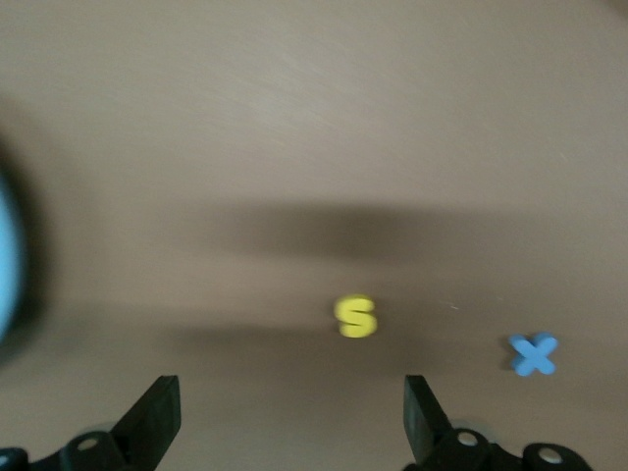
How far left or right should I steer the arm to line up with the blue plate at (12, 235)? Tell me briefly.
=> Something like 154 mm left.
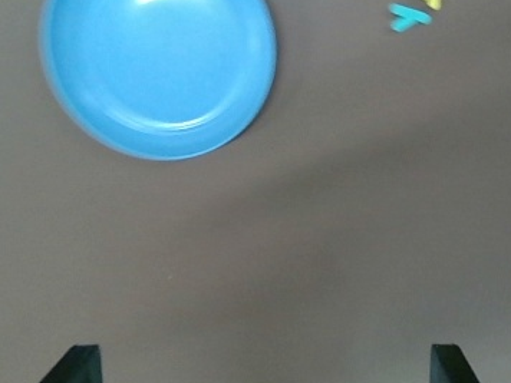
How far left or right should I steer the arm to line up with the blue plate at (160, 39)? Tell me briefly.
=> Something like 117 mm left.
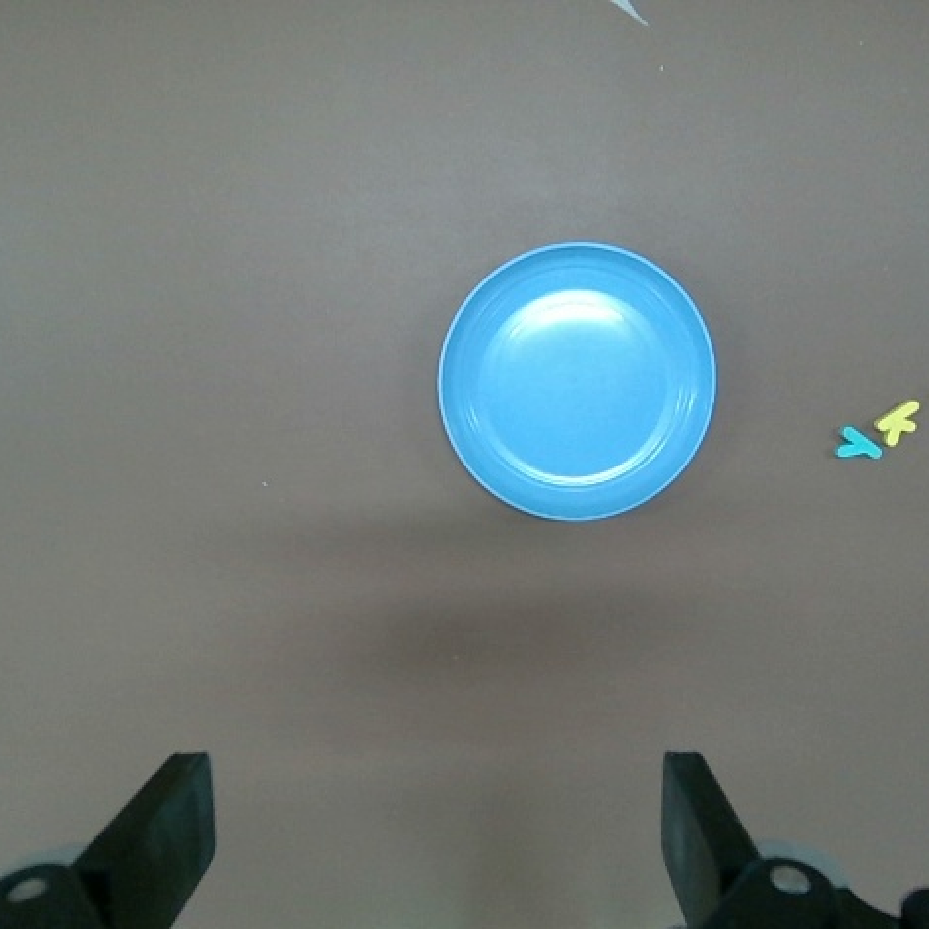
How far left or right should I steer the arm to line up with the blue plate at (575, 365)? Tell me briefly.
=> Something like 73 mm right.
